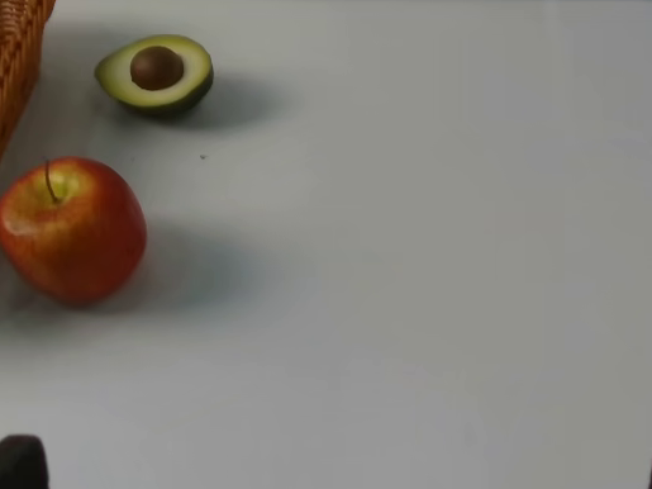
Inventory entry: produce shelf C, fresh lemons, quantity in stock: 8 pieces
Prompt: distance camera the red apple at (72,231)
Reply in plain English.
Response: Somewhere near 412 mm.

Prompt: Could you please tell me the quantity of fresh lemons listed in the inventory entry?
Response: 8 pieces

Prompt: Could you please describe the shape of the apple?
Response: Roughly round

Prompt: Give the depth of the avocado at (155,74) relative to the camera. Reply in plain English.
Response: Its depth is about 536 mm.

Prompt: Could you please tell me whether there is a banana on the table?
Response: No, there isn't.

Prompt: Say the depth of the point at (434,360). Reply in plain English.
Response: Maybe 431 mm.

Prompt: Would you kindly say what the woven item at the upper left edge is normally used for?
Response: Holding or carrying things

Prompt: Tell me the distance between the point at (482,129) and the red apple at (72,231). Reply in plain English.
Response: I'd say 292 mm.

